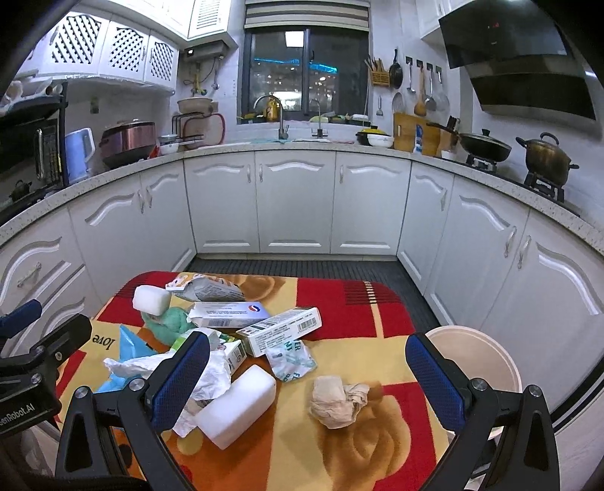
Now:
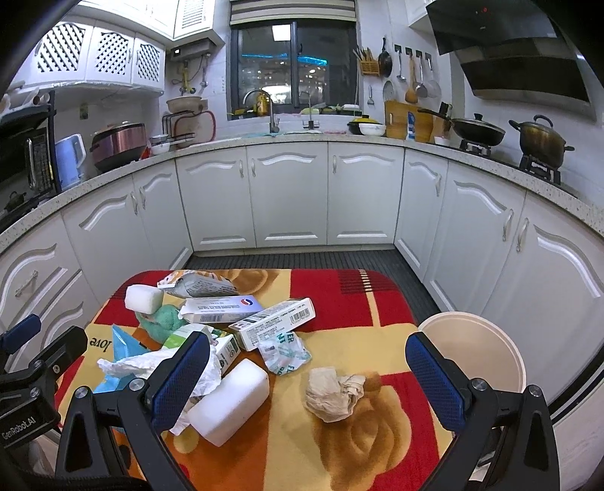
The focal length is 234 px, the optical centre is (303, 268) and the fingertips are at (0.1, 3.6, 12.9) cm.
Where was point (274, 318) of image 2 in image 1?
[282, 326]
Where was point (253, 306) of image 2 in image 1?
[260, 313]
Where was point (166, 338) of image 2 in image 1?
[173, 341]
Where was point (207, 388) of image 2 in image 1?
[216, 392]
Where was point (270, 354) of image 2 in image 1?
[277, 361]
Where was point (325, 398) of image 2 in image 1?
[330, 405]
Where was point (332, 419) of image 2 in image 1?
[335, 426]
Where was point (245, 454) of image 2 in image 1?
[247, 458]
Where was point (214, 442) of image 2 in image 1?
[219, 444]
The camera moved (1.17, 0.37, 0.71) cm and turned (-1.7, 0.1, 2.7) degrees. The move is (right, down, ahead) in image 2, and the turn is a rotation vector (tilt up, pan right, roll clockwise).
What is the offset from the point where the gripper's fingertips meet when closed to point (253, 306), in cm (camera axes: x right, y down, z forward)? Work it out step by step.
Same point in image 1: (260, 313)
Lens distortion: small
With the camera's turn undone = (260, 313) rotated by (1.7, -0.1, -2.7) degrees = (262, 308)
Disparity in x = 262 - 253 = 9 px, too small to triangulate
Depth ~ 33.2 cm
Right of the camera ~ -7.3 cm
Down from the camera ~ 5.6 cm
From the fingertips = (right, down, depth) - fingertips = (-7.3, 5.6, 33.2) - (0.1, 3.6, 12.9) = (-7.4, 2.0, 20.3) cm
Would closing now pinch that exact spot? no
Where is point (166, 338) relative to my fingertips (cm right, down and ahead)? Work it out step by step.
Same point in image 1: (173, 341)
Lens distortion: too large to triangulate
Depth ~ 26.9 cm
Right of the camera ~ -18.8 cm
Down from the camera ~ 9.6 cm
From the fingertips = (right, down, depth) - fingertips = (-18.8, 9.6, 26.9) - (0.1, 3.6, 12.9) = (-18.9, 6.0, 14.0) cm
Would closing now pinch that exact spot? no
